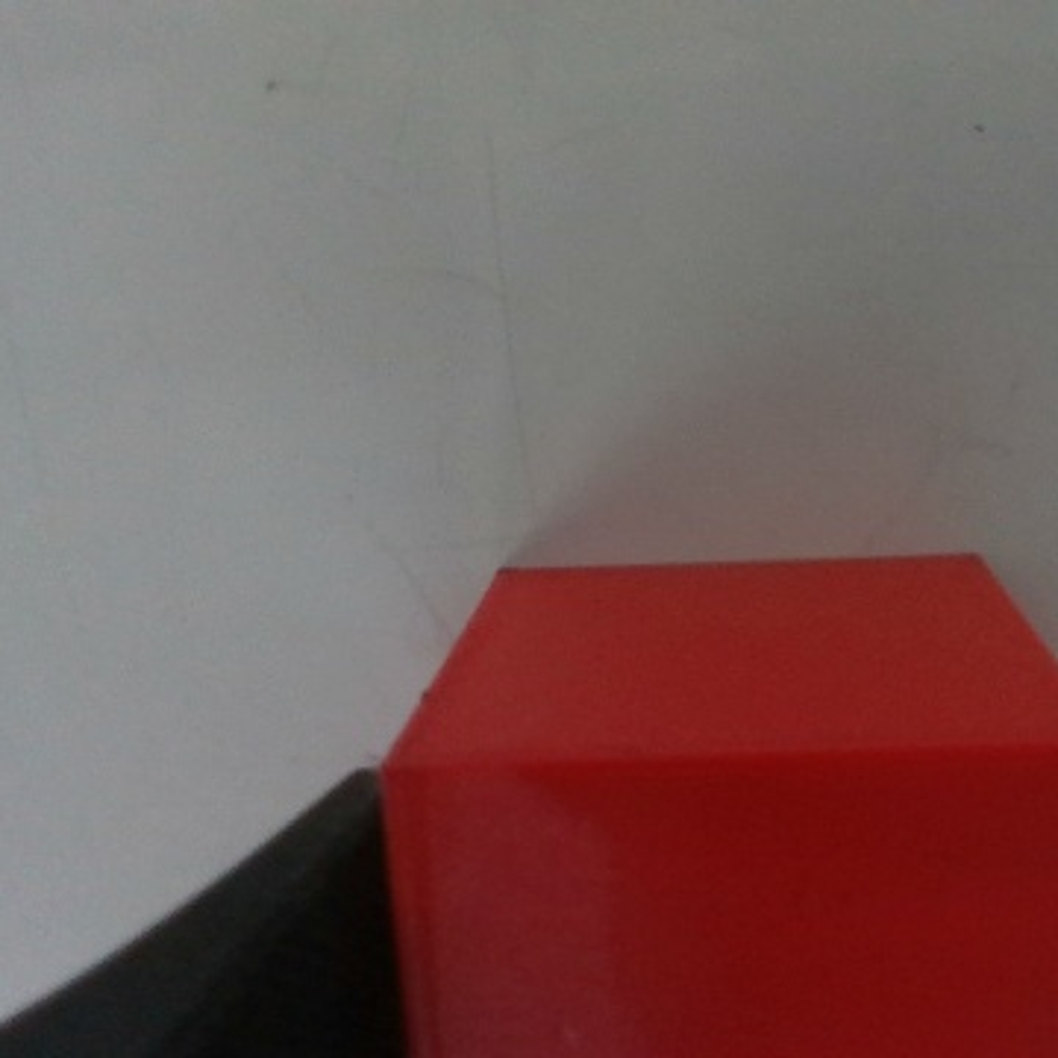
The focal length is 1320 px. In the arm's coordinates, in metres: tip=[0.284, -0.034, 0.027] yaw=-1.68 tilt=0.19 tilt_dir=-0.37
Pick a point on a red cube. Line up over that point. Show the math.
Red cube: at (750, 765)
Spot straight below the gripper: (791, 894)
Offset right in the picture ≈ -0.005 m
Offset up in the picture ≈ 0.023 m
Picture right, in the arm's axes = (cos(yaw), sin(yaw)) = (cos(-1.68), sin(-1.68)) = (-0.109, -0.994)
Picture up, in the arm's axes = (-sin(yaw), cos(yaw)) = (0.994, -0.109)
Move = offset right × picture right + offset up × picture up = -0.005 × (-0.109, -0.994) + 0.023 × (0.994, -0.109) = (0.023, 0.002) m
Target = tip + move = (0.284, -0.034) + (0.023, 0.002) = (0.307, -0.032) m
Length of the move = √(0.023² + 0.002²) = 0.023 m
Lined up already (within 0.02 m)? 0.023 ≥ 0.02, so no
